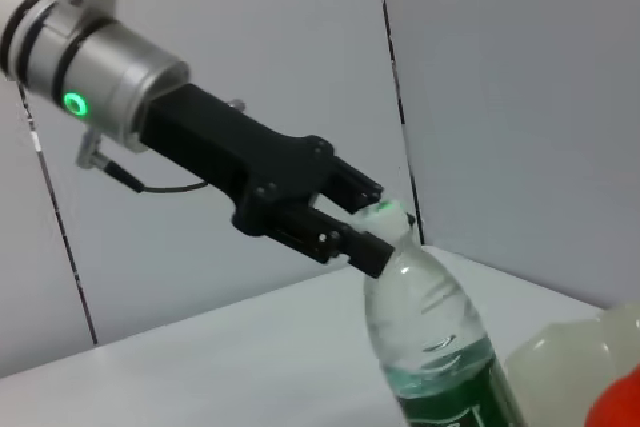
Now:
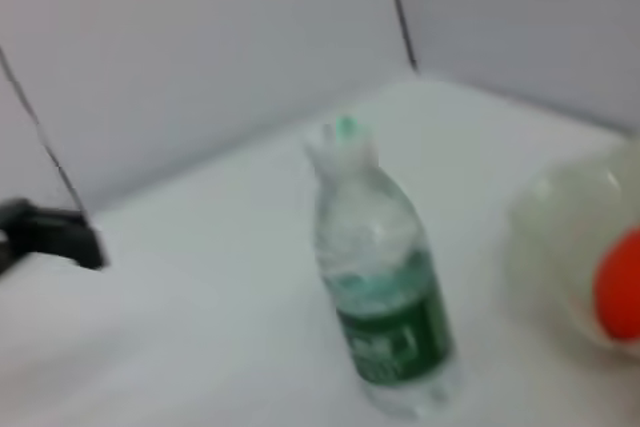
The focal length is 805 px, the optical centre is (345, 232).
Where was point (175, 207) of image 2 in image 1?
[185, 345]
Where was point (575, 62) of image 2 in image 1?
[572, 243]
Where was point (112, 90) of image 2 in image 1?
[143, 231]
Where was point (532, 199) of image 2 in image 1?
[529, 350]
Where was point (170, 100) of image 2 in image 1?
[194, 247]
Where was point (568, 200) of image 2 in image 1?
[562, 356]
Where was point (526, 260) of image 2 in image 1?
[520, 404]
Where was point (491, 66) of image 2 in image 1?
[494, 244]
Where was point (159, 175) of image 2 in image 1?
[172, 316]
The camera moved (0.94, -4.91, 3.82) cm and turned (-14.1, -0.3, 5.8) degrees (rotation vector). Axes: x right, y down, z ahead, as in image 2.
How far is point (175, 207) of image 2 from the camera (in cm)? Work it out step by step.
Match in image 1: (185, 345)
Lens distortion: small
Without the rotation = (185, 345) rotated by (14.1, 0.3, -5.8) degrees = (193, 161)
Disparity in y = 161 - 207 = -46 px
Pixels from centre = 161 - 232 = -71 px
Depth = (focal length * move down - pixels from centre * move ahead) / disparity = (805 * (-4.91) - (-71) * 3.82) / (-46) = (-3952.55 - (-271.22)) / (-46) = -3681.33 / (-46) = 80.0 cm
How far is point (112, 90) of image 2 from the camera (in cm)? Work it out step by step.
Match in image 1: (143, 231)
Lens distortion: small
Without the rotation = (143, 231) rotated by (14.1, 0.3, -5.8) degrees = (133, 50)
Disparity in y = 50 - 90 = -40 px
Pixels from centre = 50 - 232 = -182 px
Depth = (focal length * move down - pixels from centre * move ahead) / disparity = (805 * (-4.91) - (-182) * 3.82) / (-40) = (-3952.55 - (-695.24)) / (-40) = -3257.31 / (-40) = 81.4 cm
